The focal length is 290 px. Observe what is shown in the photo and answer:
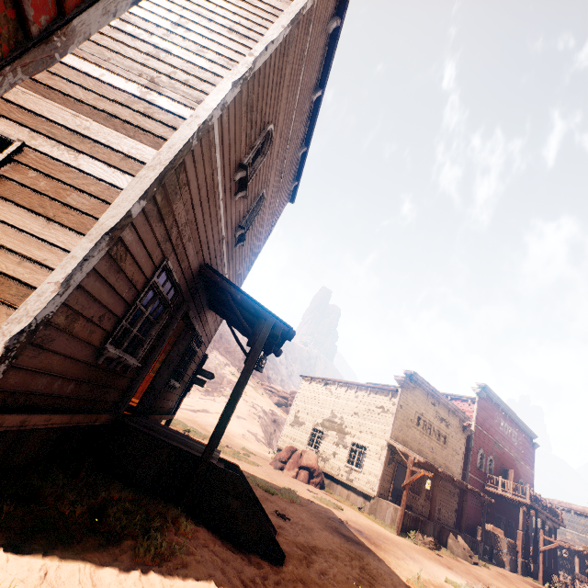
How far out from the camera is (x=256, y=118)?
17.9ft

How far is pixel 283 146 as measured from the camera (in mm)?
8312

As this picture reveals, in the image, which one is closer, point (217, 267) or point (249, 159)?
point (249, 159)

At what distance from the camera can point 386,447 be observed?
17953 millimetres

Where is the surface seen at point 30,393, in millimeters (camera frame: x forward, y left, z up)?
(2912, 2607, -987)

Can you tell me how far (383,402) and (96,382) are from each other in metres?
19.1

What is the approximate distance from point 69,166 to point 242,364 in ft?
184

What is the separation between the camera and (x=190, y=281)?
19.3ft

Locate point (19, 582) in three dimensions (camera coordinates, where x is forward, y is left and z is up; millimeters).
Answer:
(2045, 1908, -2010)

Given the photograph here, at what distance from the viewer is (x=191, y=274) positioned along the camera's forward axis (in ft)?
19.0

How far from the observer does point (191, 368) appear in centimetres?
953

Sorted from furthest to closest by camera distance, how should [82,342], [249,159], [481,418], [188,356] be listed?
[481,418], [188,356], [249,159], [82,342]

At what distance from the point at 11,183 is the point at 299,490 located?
15.7m

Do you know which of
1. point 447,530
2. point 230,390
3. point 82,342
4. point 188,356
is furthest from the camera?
point 230,390

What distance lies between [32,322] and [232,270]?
656 cm

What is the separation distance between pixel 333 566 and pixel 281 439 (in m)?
20.1

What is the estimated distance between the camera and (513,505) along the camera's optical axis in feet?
92.3

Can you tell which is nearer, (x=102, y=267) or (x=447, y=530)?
(x=102, y=267)

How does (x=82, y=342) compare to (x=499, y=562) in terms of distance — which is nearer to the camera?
(x=82, y=342)

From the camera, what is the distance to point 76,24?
146 centimetres

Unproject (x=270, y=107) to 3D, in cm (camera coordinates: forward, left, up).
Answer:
(586, 47, 373)

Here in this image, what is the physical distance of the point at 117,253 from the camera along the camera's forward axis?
3248 mm

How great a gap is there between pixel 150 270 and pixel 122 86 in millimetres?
2327
